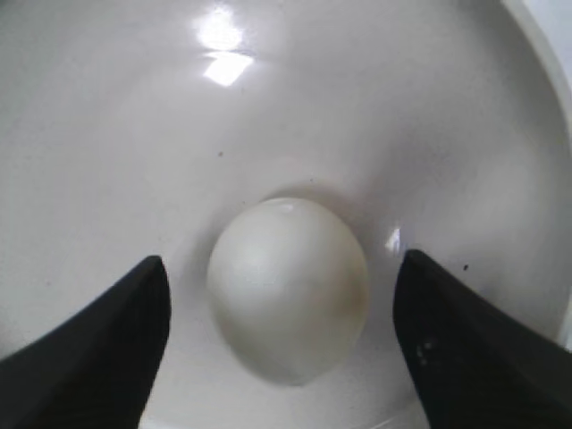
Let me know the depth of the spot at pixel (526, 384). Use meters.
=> 0.065
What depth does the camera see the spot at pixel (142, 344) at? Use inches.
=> 4.0
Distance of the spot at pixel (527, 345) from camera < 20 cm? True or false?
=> true
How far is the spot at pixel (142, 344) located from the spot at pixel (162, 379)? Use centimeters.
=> 6.9
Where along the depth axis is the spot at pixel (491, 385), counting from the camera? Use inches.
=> 2.9
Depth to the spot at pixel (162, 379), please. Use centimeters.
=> 16.1
